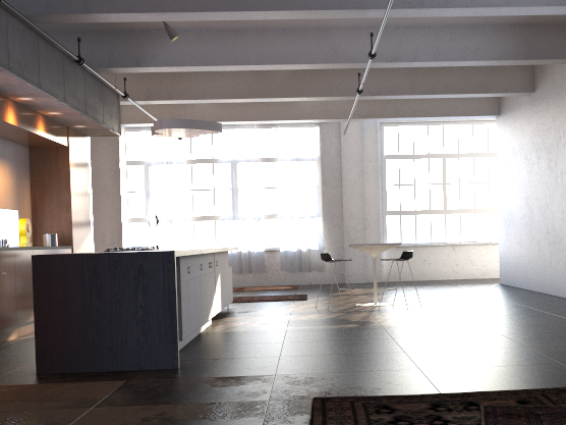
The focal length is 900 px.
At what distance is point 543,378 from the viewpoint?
19.9 feet

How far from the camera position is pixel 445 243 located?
69.8 ft

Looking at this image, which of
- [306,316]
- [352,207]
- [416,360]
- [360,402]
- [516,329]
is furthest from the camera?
[352,207]

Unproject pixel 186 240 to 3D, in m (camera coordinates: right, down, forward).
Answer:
(-2.20, 0.64, 21.03)

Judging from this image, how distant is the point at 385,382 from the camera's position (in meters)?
6.20

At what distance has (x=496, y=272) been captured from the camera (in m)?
21.1

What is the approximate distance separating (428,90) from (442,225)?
6387mm

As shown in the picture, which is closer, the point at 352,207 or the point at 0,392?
the point at 0,392

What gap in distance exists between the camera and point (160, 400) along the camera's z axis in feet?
19.3

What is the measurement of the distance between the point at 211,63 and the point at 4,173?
311 centimetres

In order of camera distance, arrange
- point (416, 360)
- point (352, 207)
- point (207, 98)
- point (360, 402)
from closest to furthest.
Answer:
1. point (360, 402)
2. point (416, 360)
3. point (207, 98)
4. point (352, 207)

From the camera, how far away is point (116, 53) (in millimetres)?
12784

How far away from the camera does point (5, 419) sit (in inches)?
215

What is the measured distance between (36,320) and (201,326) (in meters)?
3.20

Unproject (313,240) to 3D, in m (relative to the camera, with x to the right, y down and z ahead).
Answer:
(0.70, 0.64, 20.98)

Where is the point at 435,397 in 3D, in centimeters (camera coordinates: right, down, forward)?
(94, 114, 546)

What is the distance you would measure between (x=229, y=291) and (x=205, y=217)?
25.7ft

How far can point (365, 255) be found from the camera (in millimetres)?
21058

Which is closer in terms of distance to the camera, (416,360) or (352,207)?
(416,360)

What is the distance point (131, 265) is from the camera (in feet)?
24.4

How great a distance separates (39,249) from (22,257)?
628 mm

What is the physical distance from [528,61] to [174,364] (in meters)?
7.70

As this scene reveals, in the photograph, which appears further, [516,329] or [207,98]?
[207,98]
